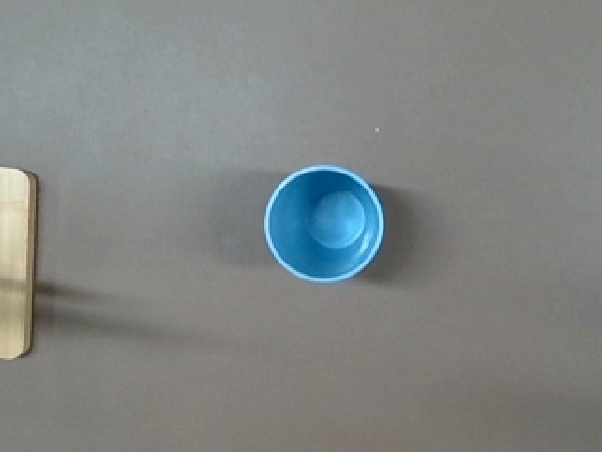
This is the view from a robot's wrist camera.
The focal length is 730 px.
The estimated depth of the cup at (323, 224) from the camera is 59.5 cm.
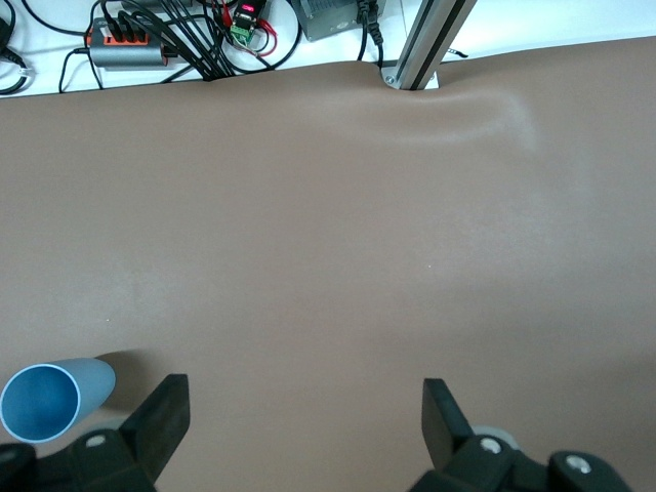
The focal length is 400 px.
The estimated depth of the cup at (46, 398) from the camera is 45.7 cm.
